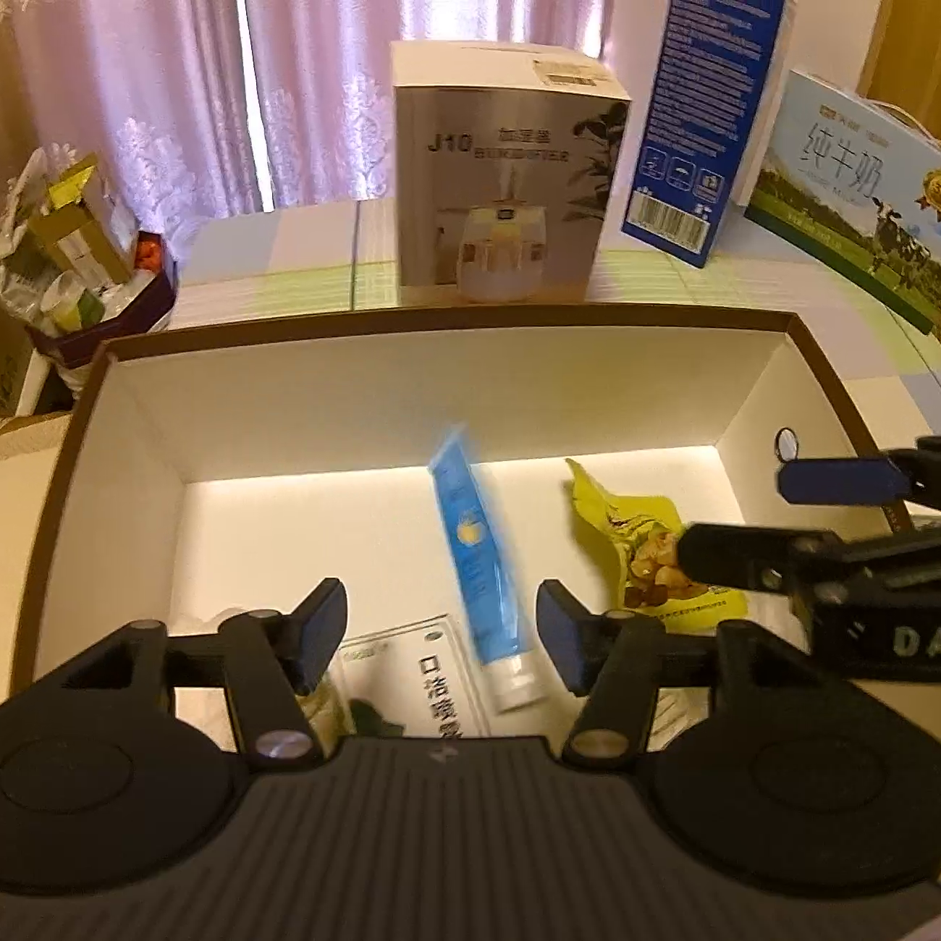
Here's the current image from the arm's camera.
To bring the yellow packet to the brown box located at [73, 233], should the robot move it toward the left or the right side of the image?
a) right
b) left
b)
To end up at the yellow packet, should the blue hand-cream tube be nudged left or right?
a) left
b) right
b)
To end up at the blue hand-cream tube, does the brown box located at [73, 233] have to move farther from the camera or closer to it?
a) farther
b) closer
b)
In the photo, is the white box located at [507, 135] right or left of the brown box located at [73, 233]?
a) left
b) right
b)
Suppose the white box located at [507, 135] doesn't move. Would the brown box located at [73, 233] have to travel farther from the camera or closer to the camera to reach it?
a) closer
b) farther
a)
For grasp planning: is the width of the blue hand-cream tube more than 6 cm?
a) No
b) Yes
a)
Pick up or down. In the frame, which way is the yellow packet from the brown box located at [73, 233]?
a) up
b) down
b)
i need to know: does the yellow packet go farther from the camera or closer to the camera when it's moved to the brown box located at [73, 233]?
a) closer
b) farther
b)
